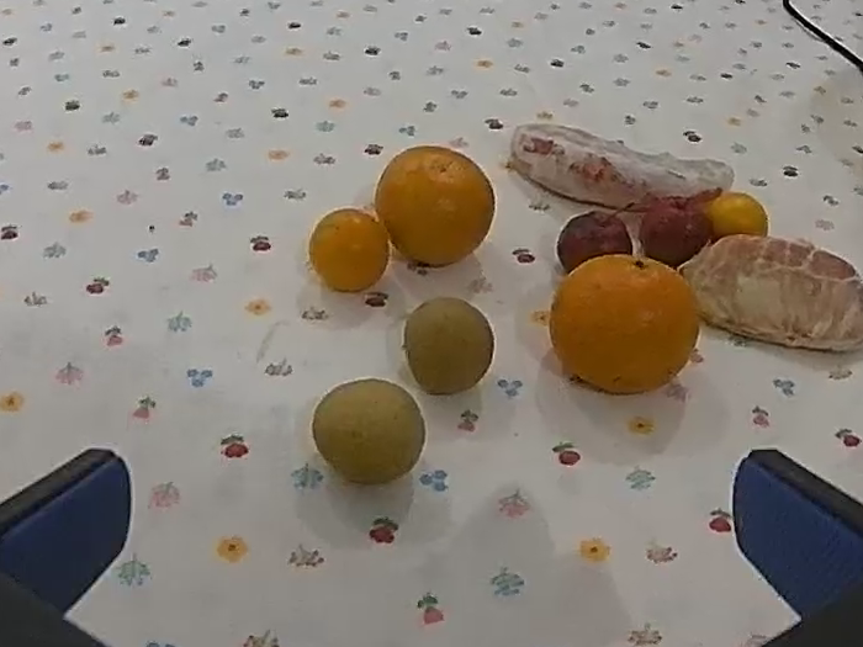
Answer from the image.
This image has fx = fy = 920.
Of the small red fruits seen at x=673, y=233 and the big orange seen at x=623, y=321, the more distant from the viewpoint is the small red fruits.
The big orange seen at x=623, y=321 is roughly 4 centimeters across.
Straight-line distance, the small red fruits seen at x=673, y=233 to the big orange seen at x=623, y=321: 8 centimeters.
